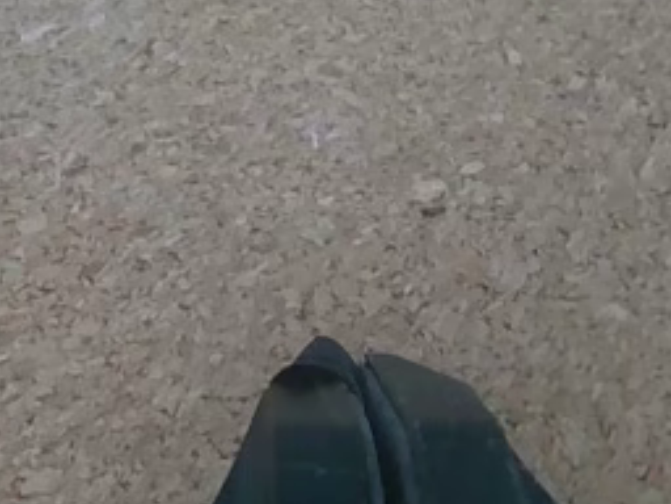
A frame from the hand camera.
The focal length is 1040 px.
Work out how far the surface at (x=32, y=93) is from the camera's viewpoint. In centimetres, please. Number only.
13.4
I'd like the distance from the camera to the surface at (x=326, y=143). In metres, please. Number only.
0.130
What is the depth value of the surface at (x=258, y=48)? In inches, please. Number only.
5.6
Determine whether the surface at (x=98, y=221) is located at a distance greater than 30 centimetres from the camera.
no
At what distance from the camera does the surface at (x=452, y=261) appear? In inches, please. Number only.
4.7
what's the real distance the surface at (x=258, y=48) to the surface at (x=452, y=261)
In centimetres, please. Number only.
4.5
